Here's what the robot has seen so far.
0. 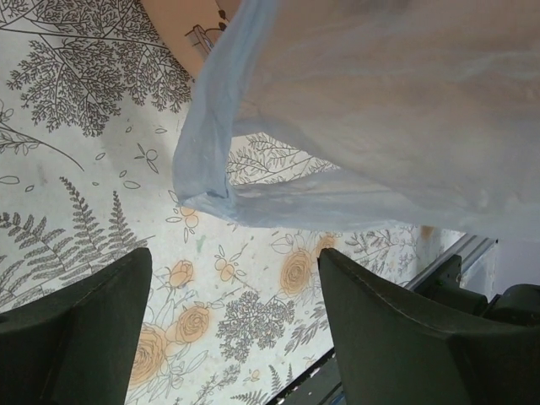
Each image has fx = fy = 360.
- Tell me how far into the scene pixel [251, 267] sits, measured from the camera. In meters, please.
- 0.276 metres.
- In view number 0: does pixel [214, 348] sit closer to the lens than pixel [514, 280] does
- Yes.
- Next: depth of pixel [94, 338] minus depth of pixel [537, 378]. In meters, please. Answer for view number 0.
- 0.039 metres.
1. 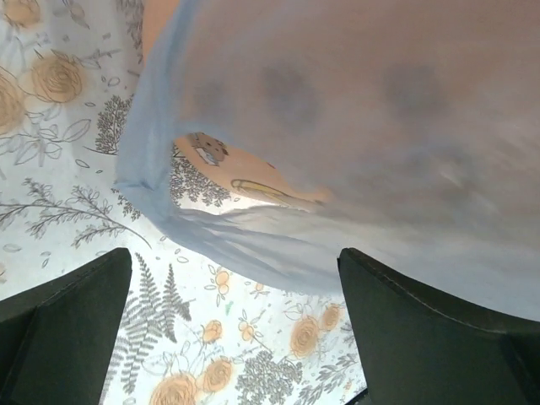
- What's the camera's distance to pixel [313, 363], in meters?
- 0.378 metres.
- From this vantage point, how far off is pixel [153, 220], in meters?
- 0.246 metres.
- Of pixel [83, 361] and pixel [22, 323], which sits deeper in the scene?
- Pixel [83, 361].
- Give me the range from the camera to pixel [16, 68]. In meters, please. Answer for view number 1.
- 0.189 metres.
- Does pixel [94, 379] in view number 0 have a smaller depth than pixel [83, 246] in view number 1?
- Yes.
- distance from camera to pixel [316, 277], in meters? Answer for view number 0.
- 0.337 metres.
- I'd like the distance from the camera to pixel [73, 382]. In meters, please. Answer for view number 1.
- 0.094 metres.
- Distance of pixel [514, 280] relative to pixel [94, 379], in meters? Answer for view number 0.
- 0.842 metres.
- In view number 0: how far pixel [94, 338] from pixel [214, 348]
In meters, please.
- 0.189 metres.
